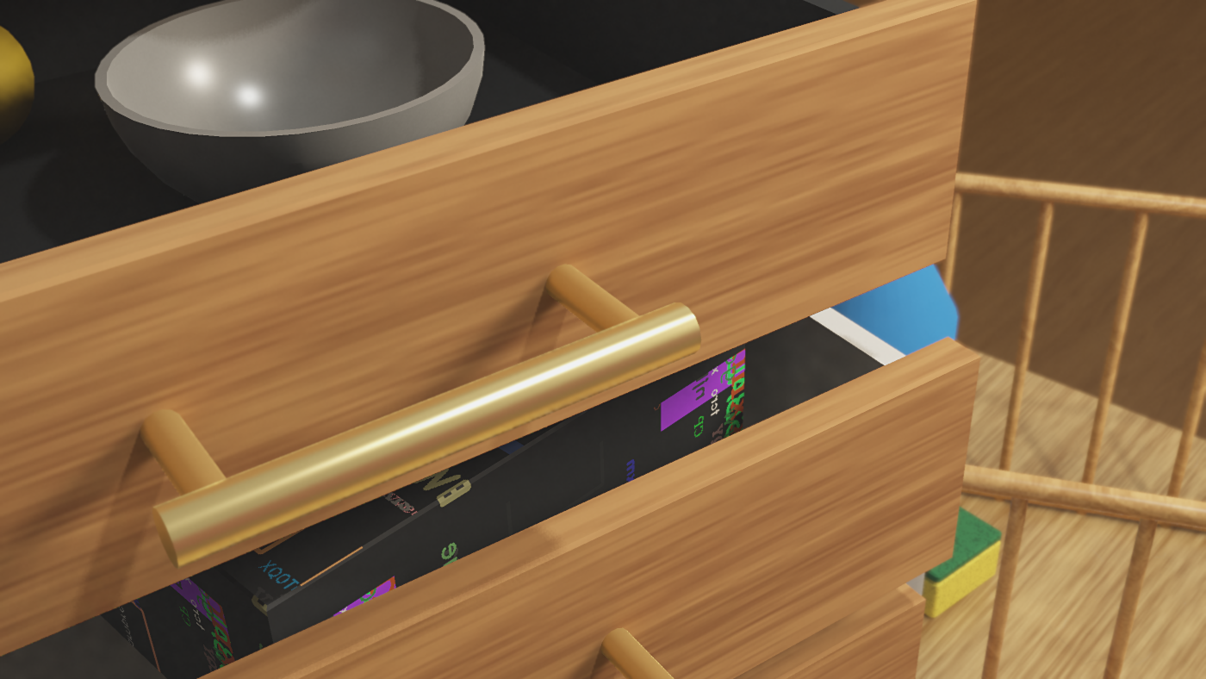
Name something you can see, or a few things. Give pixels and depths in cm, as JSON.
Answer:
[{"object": "bowl", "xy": [287, 87], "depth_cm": 44.2}]

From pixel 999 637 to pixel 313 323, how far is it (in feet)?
1.406

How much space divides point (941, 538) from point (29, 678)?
0.834 feet

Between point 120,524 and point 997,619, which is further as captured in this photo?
point 997,619

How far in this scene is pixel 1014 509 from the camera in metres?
0.573

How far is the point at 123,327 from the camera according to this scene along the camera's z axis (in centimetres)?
24.8

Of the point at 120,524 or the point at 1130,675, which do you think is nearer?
the point at 120,524

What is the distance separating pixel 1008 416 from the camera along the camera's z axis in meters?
0.858

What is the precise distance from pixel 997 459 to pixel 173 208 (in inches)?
25.74

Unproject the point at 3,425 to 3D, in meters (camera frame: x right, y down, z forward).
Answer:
(-0.102, 0.015, 0.243)

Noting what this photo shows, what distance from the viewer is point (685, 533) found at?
1.110 feet

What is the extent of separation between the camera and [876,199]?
0.348 metres

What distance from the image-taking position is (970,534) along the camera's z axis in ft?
2.682

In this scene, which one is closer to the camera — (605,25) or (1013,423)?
(605,25)

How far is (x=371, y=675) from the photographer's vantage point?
299 millimetres

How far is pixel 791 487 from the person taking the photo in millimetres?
354

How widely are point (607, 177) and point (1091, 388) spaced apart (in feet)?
8.099

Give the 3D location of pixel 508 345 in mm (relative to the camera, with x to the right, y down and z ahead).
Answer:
(-20, 1, 301)
